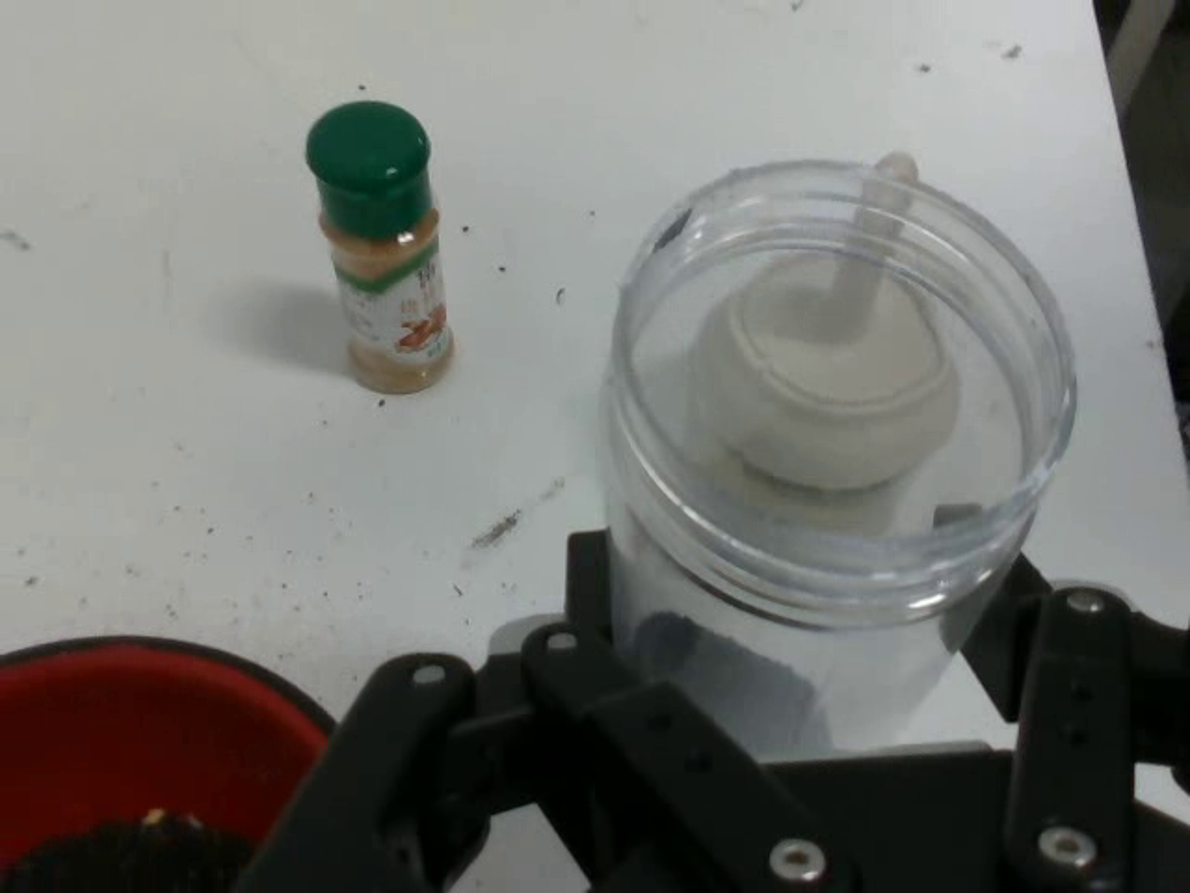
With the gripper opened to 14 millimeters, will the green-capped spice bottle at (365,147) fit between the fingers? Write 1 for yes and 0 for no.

0

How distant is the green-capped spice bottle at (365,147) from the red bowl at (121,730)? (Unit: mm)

Around 173 millimeters.

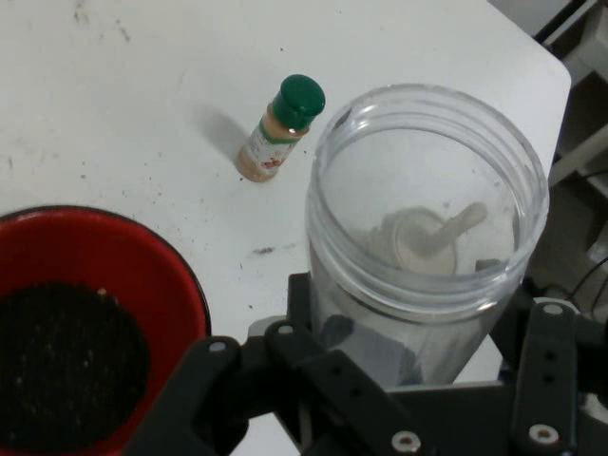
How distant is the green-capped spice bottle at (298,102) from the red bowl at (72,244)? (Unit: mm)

Around 182 millimeters.

